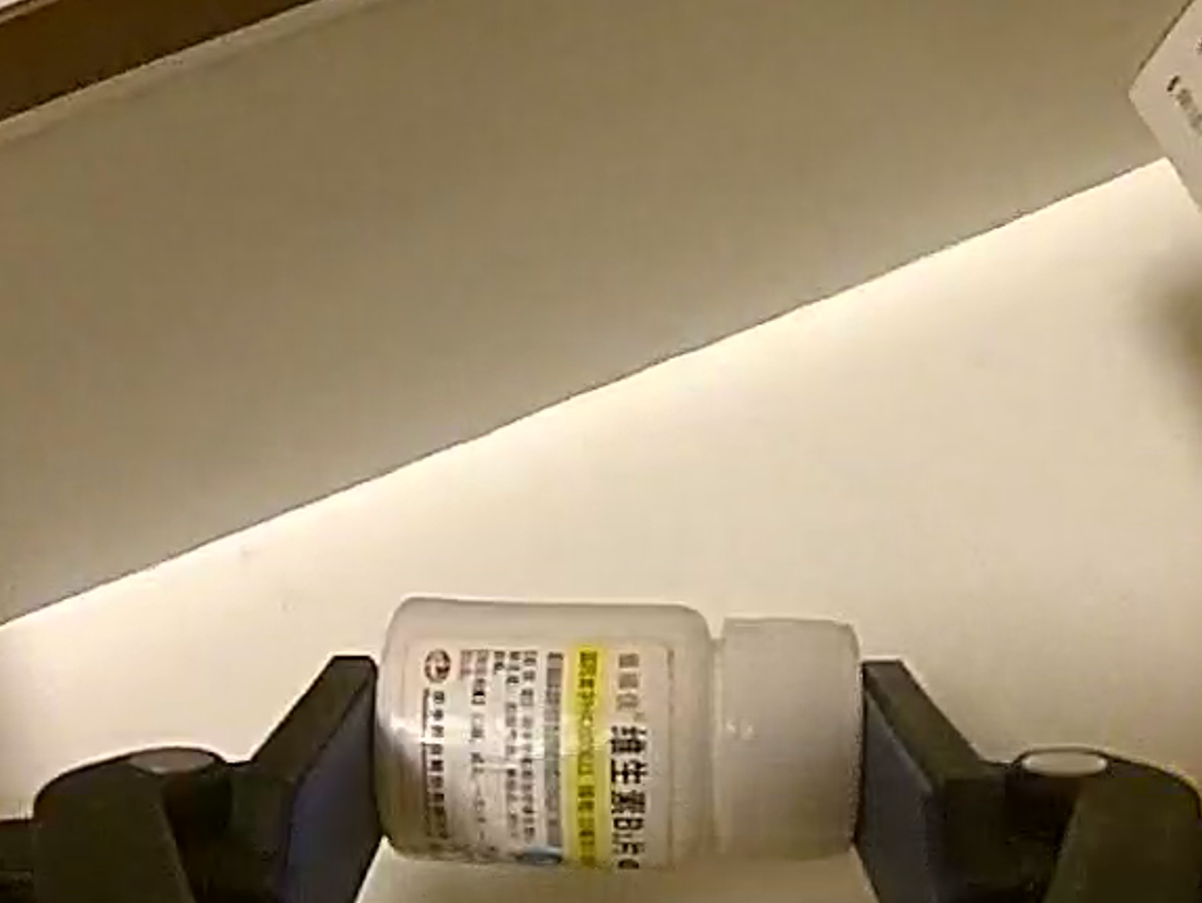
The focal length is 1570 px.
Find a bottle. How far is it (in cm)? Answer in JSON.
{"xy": [620, 738], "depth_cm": 13.8}
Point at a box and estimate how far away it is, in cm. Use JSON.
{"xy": [643, 200], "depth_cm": 20.6}
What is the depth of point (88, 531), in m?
0.21
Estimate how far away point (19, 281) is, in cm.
16.4
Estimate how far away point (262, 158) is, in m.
0.17
